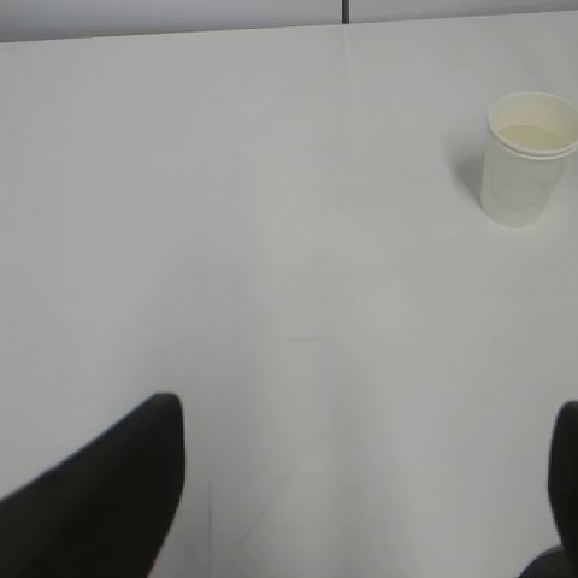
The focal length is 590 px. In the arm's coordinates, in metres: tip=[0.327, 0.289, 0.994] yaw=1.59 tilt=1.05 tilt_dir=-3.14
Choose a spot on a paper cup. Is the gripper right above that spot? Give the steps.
Paper cup: at (530, 157)
Where the gripper would land: below the image
Offset right in the image ~ 0.117 m
Offset up in the image ~ 0.268 m
Image right, in the arm's axes = (cos(yaw), sin(yaw)) = (cos(1.59), sin(1.59)) = (-0.019, 1.000)
Image up, in the arm's axes = (-sin(yaw), cos(yaw)) = (-1.000, -0.019)
Move = offset right * image right + offset up * image up = 0.117 * (-0.019, 1.000) + 0.268 * (-1.000, -0.019) = (-0.270, 0.112) m
New position = tip + move = (0.327, 0.289) + (-0.270, 0.112) = (0.057, 0.401) m
Distance to move = sqrt((-0.270)**2 + 0.112**2) = 0.292 m
Lined up (within 0.02 m)? 0.292 >= 0.02, so no
